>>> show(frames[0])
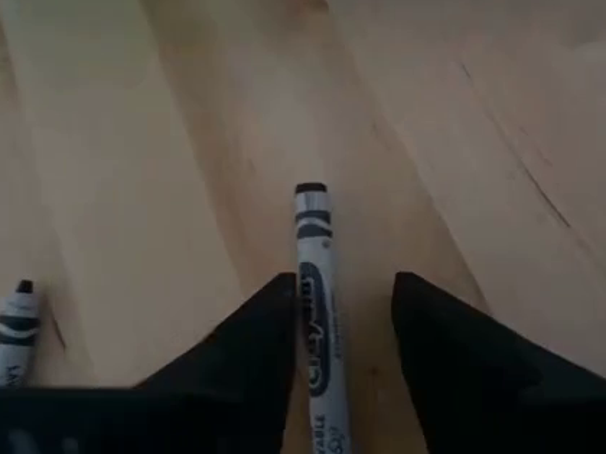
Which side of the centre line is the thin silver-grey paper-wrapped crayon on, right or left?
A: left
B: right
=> A
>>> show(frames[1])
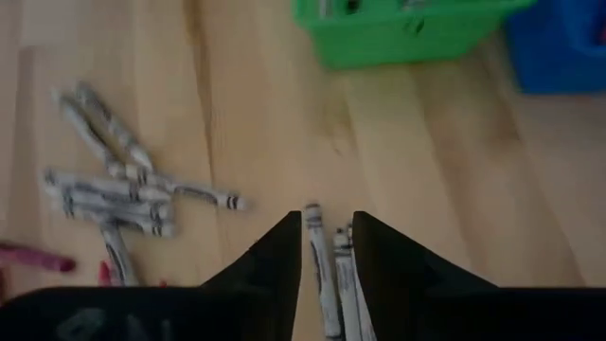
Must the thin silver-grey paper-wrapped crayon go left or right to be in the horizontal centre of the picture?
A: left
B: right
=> B
